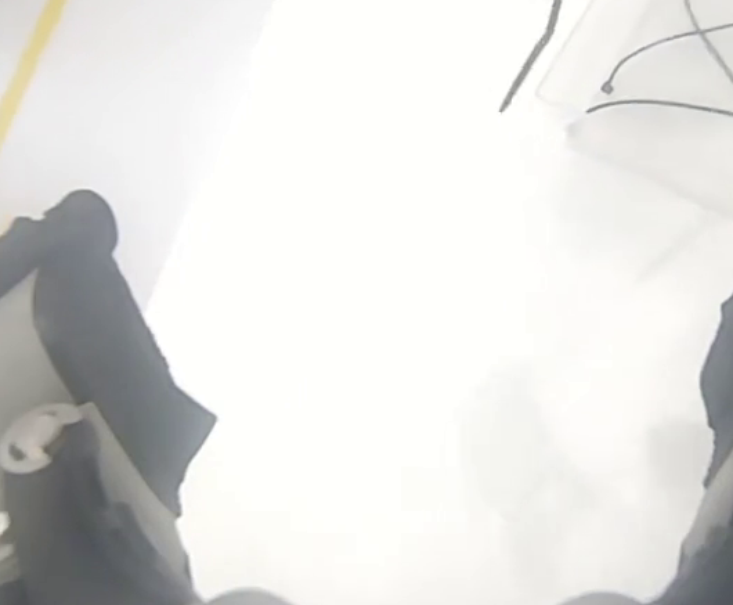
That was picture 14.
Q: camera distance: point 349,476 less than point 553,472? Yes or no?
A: No.
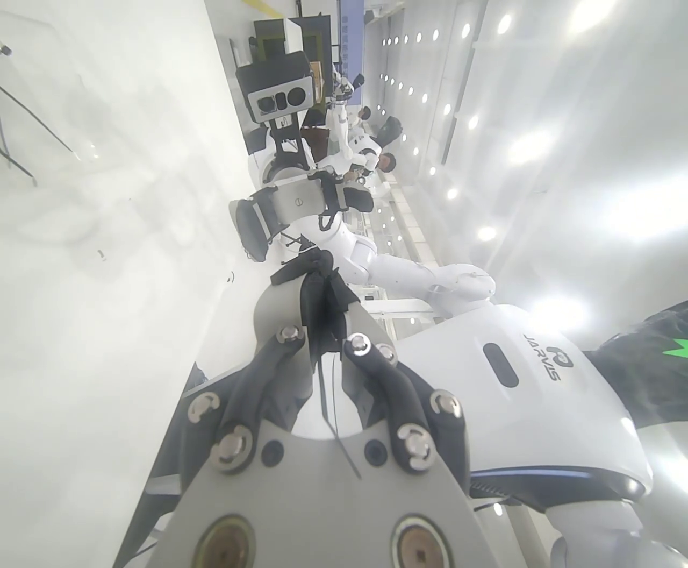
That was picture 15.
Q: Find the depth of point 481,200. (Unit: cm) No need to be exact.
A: ~445cm.
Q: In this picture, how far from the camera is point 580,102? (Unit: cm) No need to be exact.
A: ~290cm.
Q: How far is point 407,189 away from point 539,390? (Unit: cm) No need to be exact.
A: ~659cm.
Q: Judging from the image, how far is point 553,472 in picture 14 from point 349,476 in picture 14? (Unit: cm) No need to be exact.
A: ~10cm.
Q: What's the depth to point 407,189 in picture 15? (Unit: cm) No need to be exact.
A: ~616cm.
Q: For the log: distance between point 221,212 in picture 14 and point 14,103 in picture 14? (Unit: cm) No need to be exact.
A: ~186cm.
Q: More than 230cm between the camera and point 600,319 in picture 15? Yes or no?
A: Yes.
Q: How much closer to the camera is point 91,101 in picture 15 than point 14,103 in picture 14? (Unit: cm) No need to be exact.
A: 166cm.
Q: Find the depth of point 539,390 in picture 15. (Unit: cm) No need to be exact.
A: ~32cm.
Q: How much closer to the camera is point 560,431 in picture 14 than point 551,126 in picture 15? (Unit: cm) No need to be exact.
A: 297cm.
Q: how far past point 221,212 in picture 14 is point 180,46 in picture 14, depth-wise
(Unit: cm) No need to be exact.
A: ~114cm.
